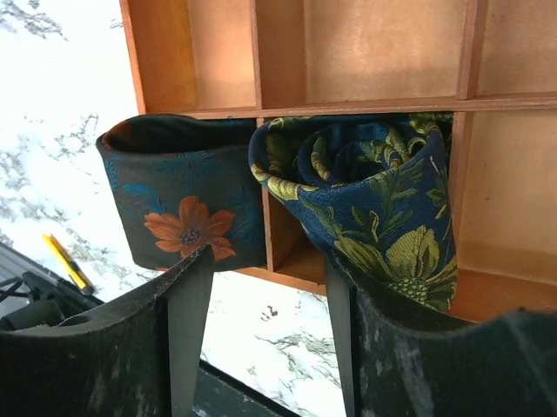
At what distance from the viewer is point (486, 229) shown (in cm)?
16.2

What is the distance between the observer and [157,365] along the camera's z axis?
8.5cm

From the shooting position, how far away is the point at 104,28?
0.875 ft

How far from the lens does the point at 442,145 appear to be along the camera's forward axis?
0.379 feet

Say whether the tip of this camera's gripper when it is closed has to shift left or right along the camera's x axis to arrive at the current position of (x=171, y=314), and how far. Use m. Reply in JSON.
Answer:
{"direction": "left", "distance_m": 0.025}

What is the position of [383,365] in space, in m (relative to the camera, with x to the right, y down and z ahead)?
(0.020, 0.030, 0.065)

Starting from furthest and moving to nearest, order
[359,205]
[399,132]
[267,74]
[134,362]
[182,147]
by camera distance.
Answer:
1. [182,147]
2. [267,74]
3. [399,132]
4. [359,205]
5. [134,362]

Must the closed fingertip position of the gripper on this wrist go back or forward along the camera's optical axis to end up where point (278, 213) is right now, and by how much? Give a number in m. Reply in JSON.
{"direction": "forward", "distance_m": 0.028}

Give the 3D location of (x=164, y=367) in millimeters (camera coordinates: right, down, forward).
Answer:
(-31, 41, 89)

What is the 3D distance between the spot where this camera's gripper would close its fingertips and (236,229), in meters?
0.036

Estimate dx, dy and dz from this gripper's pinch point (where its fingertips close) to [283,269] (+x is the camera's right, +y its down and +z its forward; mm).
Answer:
(7, 12, 33)

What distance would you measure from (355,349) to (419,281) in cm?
4.9

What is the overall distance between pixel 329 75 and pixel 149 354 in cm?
15.6

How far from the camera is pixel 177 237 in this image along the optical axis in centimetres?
17.3

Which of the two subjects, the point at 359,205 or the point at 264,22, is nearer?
the point at 359,205

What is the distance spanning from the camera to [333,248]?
0.437ft

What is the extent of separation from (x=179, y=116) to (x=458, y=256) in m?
0.162

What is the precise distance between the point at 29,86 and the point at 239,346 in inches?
13.52

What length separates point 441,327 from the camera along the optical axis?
0.064 m

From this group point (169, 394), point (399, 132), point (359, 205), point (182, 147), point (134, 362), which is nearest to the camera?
point (134, 362)

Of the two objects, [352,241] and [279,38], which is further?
[279,38]

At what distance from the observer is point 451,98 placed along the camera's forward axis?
0.124 meters

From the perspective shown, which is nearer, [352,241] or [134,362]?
[134,362]

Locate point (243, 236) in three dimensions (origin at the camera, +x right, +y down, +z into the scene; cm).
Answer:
(-2.0, 1.4, 18.1)

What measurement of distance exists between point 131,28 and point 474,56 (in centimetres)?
17.1

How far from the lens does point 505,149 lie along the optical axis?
14.8 centimetres

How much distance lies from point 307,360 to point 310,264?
111mm
